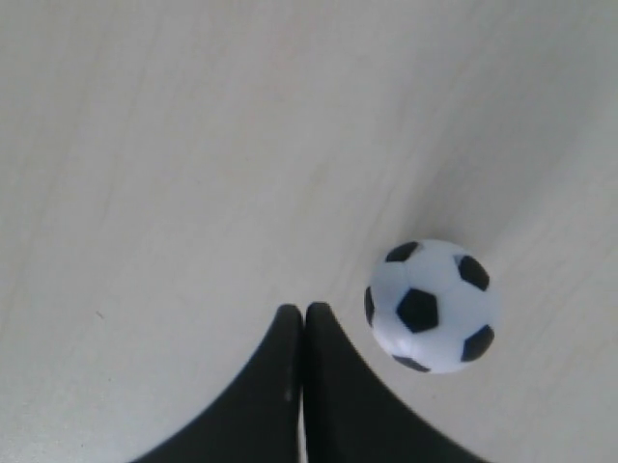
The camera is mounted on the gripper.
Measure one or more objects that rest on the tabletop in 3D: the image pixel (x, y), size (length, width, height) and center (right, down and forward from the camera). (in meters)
1. black and white ball: [430, 305]; [0.030, 0.028, 0.035]; [0.031, 0.016, 0.130] m

